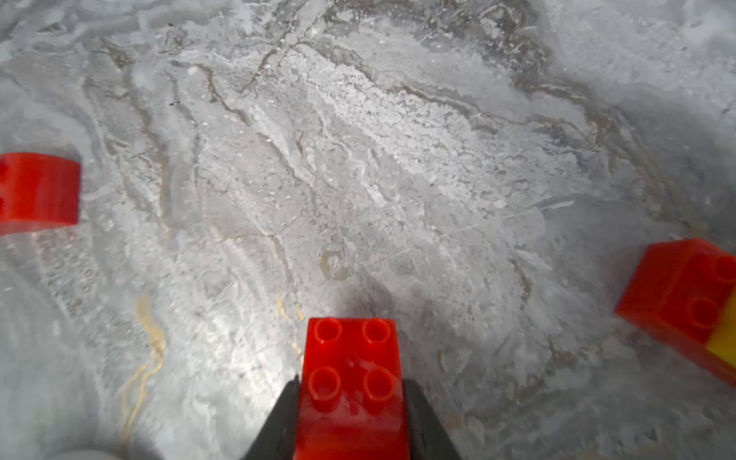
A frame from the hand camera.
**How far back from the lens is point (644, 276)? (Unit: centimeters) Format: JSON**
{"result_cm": 12.1}

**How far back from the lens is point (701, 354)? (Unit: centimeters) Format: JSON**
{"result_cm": 11.1}

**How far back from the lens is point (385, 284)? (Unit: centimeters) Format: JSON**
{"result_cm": 12.9}

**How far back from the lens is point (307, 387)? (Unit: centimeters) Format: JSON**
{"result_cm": 8.3}

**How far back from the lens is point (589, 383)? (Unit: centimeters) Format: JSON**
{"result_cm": 12.0}

